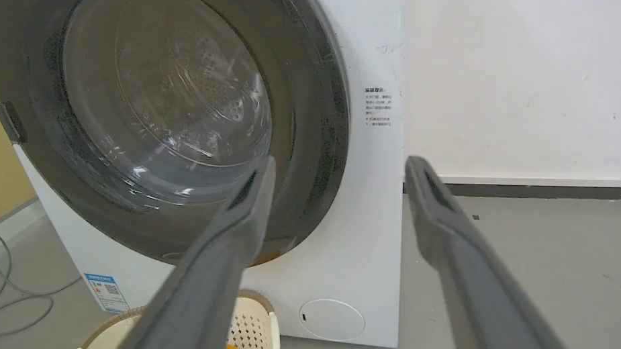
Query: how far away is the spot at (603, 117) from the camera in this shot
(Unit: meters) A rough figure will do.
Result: 0.78
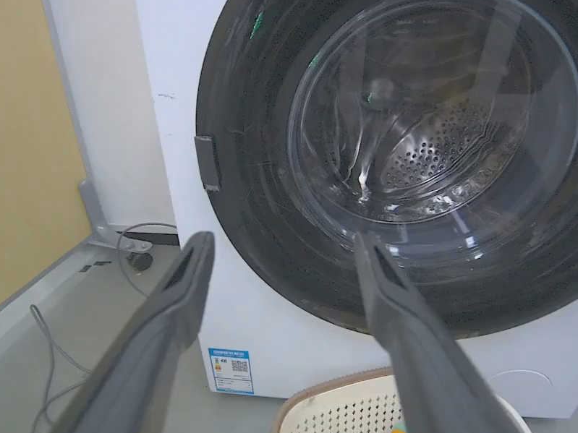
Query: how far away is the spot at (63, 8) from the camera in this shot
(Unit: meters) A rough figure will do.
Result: 0.85
